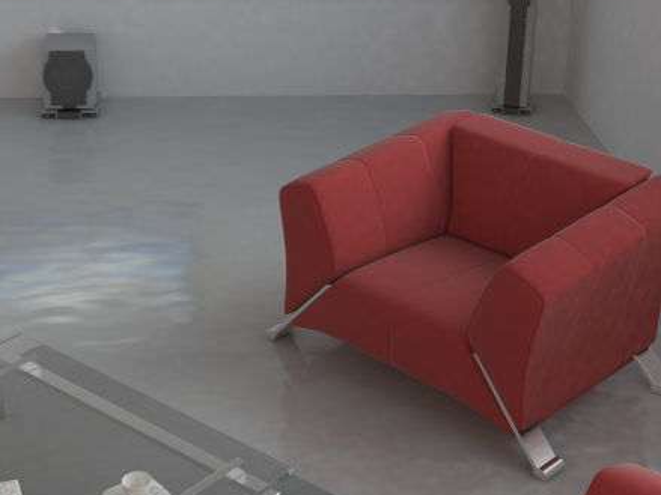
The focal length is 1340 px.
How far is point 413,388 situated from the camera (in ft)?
15.5

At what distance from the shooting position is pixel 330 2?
286 inches

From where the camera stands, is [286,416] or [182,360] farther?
[182,360]

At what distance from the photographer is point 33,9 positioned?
7122mm

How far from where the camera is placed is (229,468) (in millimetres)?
3778

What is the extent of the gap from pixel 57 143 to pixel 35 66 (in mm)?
739

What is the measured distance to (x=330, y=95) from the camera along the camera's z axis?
7490 mm

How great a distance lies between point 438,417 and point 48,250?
1.96 meters

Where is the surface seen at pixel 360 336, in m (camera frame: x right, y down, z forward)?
(0.10, 0.30, 4.58)

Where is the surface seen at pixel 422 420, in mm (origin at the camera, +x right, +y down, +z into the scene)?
(310, 577, 4539)

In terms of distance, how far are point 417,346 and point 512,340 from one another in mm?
396

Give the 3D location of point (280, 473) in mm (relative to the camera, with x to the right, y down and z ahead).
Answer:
(-133, 616, 3762)

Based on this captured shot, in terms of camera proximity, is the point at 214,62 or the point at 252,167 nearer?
the point at 252,167

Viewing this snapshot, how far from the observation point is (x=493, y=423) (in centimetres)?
453

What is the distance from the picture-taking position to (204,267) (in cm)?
553

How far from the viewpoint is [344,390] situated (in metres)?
4.70

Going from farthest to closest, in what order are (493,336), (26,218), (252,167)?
(252,167) → (26,218) → (493,336)

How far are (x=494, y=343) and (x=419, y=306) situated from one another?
1.17ft

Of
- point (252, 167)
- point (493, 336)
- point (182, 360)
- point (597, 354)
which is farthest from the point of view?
point (252, 167)

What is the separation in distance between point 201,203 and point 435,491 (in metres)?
2.33

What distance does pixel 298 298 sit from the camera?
4.80 metres

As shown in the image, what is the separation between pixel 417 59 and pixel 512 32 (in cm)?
61

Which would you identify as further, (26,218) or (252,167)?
(252,167)
